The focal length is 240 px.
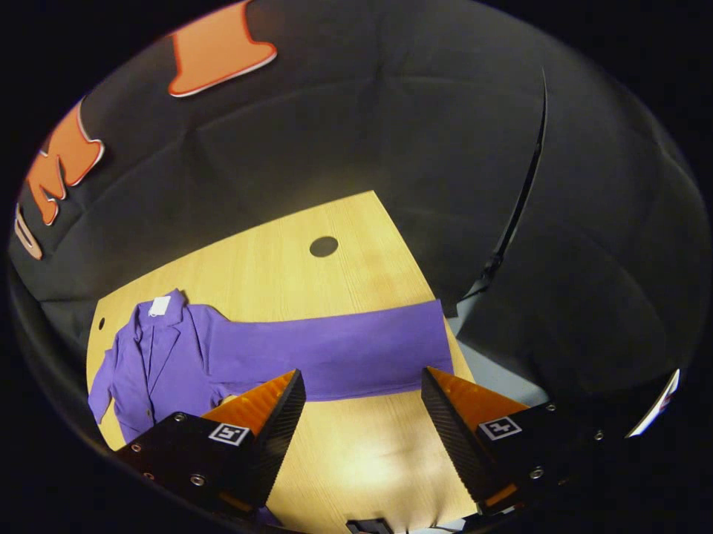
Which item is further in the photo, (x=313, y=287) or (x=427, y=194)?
(x=427, y=194)

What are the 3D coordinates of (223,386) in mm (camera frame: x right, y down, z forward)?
(-200, 200, 275)

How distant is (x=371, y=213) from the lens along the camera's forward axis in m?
0.489

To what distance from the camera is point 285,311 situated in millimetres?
358

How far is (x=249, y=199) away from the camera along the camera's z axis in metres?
0.437

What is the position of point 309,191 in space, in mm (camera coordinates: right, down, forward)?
(-99, -180, 475)

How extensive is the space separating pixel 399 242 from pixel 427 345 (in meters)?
0.215

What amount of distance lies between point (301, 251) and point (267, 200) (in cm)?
15.2

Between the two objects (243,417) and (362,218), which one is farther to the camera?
(362,218)

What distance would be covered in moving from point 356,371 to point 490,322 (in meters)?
0.803

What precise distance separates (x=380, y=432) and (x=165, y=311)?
485 mm

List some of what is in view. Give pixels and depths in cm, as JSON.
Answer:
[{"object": "pale tag", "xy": [160, 305], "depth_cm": 40.0}, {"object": "wooden bench", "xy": [355, 452], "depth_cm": 19.5}, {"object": "purple garment", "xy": [177, 356], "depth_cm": 31.1}]

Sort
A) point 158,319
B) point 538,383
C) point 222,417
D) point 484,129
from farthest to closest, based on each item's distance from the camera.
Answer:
point 538,383 → point 158,319 → point 484,129 → point 222,417

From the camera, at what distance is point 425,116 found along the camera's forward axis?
12.80 inches

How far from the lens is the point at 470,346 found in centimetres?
102.4

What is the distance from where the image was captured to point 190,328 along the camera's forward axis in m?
0.349

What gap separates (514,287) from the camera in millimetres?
669

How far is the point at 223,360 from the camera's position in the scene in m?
0.303
